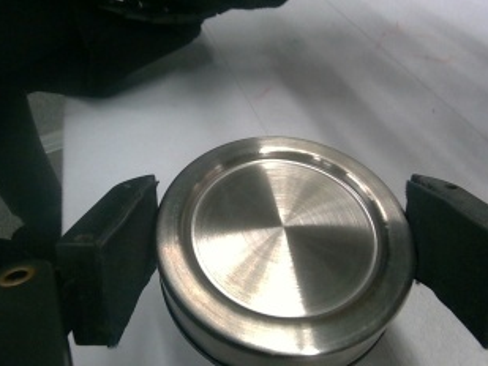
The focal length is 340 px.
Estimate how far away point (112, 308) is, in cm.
6.7
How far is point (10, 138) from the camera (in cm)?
34.2
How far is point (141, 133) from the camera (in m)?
0.191
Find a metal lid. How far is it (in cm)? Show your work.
Location: (286, 251)
Edges: (158, 250), (411, 250)
Apparent span = 411 - 158 = 253 px
Real span ~ 6.0 cm
Depth = focal length * real span / apparent span = 340 * 6.0 / 253 = 8.1 cm
